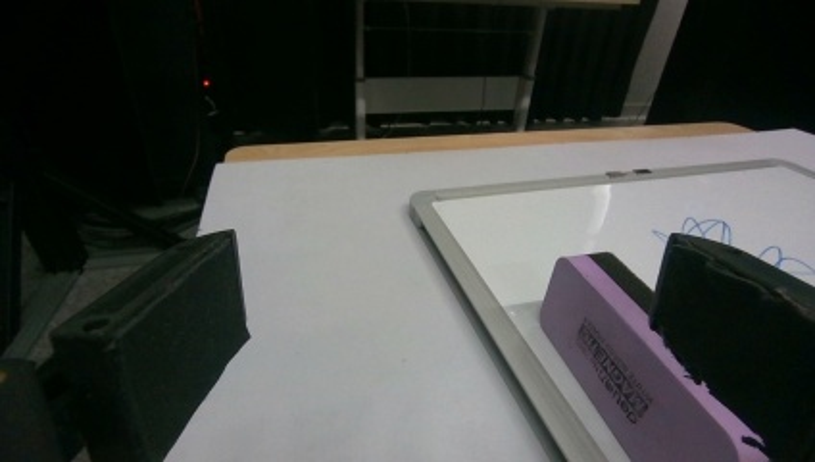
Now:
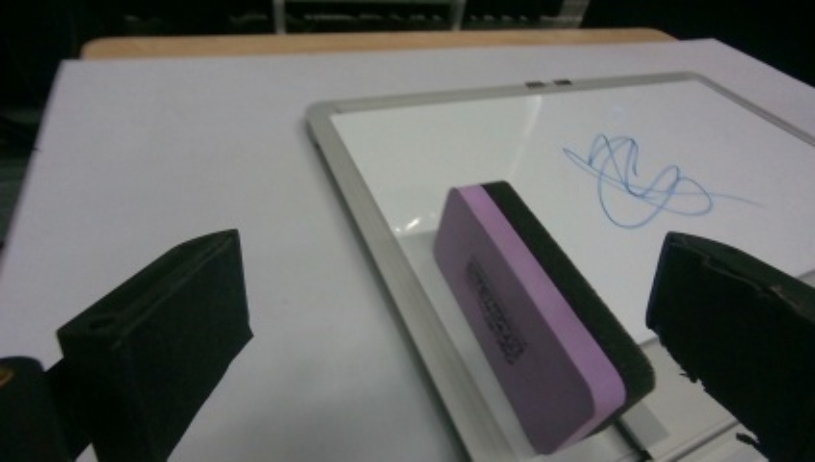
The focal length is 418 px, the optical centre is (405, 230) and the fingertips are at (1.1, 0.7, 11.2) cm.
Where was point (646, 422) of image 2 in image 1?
out of view
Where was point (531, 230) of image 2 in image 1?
[641, 293]
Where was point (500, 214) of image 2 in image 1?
[610, 279]
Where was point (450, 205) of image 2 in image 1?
[558, 273]
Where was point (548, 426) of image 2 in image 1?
out of view
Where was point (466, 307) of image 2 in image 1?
[578, 370]
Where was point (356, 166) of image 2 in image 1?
[459, 244]
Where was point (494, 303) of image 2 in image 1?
[612, 362]
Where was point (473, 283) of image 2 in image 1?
[586, 345]
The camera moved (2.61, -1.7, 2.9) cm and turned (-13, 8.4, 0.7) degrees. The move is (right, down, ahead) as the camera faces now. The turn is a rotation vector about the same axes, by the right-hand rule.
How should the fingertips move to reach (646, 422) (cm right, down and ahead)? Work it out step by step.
Match in image 1: out of view, so can't triangulate
Depth ≈ 17.5 cm
Right of the camera = (x − centre x) × depth ÷ focal length = (646 − 405) × 17.5 ÷ 418 = 10.1 cm
Down from the camera = (y − centre y) × depth ÷ focal length = (422 − 230) × 17.5 ÷ 418 = 8.0 cm
From the fingertips = (right, down, depth) − fingertips = (10.1, 8.0, 17.5) − (1.1, 0.7, 11.2) = (9.0, 7.3, 6.3) cm
Between the fingers? no
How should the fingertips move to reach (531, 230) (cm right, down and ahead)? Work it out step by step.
Match in image 1: (641, 293)
Lens distortion: small
With the camera's turn undone = (641, 293) rotated by (13, -8.4, -0.7) degrees = (565, 194)
Parallax in y = 194 − 230 = -36 px
Pixels from centre = 194 − 230 = -36 px
Depth = (focal length × move down − pixels from centre × move ahead) ÷ parallax = (418 × (-1.7) − (-36) × 2.9) ÷ (-36) = (-710.6 − (-104.4)) ÷ (-36) = -606.2 ÷ (-36) = 16.8 cm
Right of the camera = (x − centre x) × depth ÷ focal length = (531 − 405) × 16.8 ÷ 418 = 5.1 cm
Down from the camera = (y − centre y) × depth ÷ focal length = (230 − 230) × 16.8 ÷ 418 = 0.0 cm
From the fingertips = (right, down, depth) − fingertips = (5.1, 0.0, 16.8) − (1.1, 0.7, 11.2) = (4.0, -0.7, 5.6) cm
Between the fingers? no
